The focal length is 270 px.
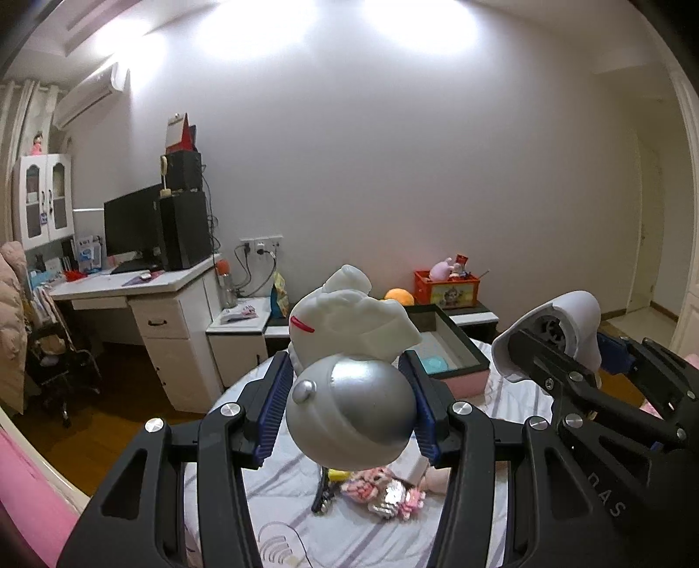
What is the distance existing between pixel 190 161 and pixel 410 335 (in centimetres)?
139.5

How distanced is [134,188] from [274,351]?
4.575 ft

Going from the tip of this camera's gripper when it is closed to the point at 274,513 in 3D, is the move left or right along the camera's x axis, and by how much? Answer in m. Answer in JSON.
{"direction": "left", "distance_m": 0.069}

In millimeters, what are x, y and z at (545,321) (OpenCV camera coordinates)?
(94, 16, 99)

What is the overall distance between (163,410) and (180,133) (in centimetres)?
146.1

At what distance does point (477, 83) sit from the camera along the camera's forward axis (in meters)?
1.140

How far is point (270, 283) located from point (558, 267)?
2.028 m

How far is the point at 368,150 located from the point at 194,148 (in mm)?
922

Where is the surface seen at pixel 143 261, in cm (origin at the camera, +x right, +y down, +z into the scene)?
(-118.1, -15.2, 126.6)

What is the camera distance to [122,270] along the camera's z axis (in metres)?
1.207

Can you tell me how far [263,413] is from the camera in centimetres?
7.4

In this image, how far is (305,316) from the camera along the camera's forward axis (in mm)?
92

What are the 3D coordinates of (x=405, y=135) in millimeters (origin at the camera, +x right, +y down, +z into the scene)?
(336, -823, 1262)

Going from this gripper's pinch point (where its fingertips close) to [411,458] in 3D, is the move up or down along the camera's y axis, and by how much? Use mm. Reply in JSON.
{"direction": "down", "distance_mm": 144}

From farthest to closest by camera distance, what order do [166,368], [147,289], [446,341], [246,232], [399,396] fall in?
[246,232]
[166,368]
[147,289]
[446,341]
[399,396]

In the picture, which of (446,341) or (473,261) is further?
(473,261)

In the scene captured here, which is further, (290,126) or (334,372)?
(290,126)

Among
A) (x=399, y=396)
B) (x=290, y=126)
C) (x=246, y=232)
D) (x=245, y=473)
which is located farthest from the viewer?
(x=246, y=232)

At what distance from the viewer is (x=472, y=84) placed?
1.147 m

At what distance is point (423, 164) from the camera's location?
4.321ft

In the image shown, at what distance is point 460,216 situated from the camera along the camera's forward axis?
4.651 feet

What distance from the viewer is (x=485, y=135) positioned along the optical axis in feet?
4.131

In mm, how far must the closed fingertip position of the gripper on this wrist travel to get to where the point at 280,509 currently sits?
215

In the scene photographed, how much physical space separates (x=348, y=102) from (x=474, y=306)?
4.278 ft

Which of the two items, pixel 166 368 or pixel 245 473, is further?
pixel 166 368

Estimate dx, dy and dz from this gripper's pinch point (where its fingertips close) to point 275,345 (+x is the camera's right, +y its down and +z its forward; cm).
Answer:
(-31.6, 23.7, 108.3)

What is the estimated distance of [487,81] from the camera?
3.715ft
